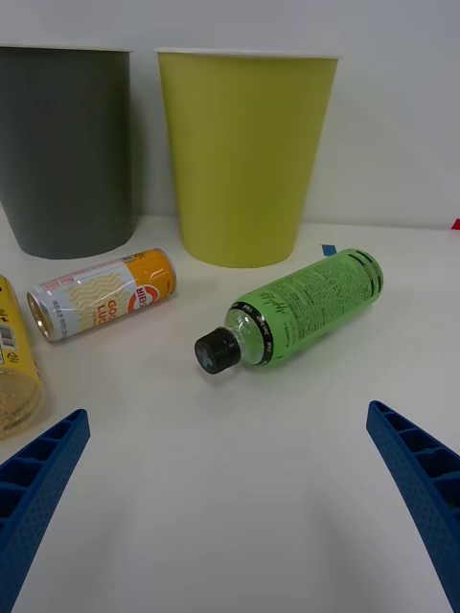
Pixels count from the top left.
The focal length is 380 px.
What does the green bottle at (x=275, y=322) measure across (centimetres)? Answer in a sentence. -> The real width of the green bottle at (x=275, y=322) is roughly 6.1 cm.
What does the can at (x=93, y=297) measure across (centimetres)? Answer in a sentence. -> The real width of the can at (x=93, y=297) is roughly 5.2 cm.
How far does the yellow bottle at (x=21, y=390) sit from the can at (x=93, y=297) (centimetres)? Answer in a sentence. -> Between the can at (x=93, y=297) and the yellow bottle at (x=21, y=390), the distance is 11.4 cm.
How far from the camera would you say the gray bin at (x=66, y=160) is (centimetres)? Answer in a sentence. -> The gray bin at (x=66, y=160) appears at a camera distance of 41.6 cm.
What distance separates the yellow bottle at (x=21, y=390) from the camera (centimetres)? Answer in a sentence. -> Relative to the camera, the yellow bottle at (x=21, y=390) sits at a depth of 24.6 cm.
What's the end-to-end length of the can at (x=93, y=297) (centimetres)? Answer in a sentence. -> In the real world, the longest dimension of the can at (x=93, y=297) is about 13.8 cm.
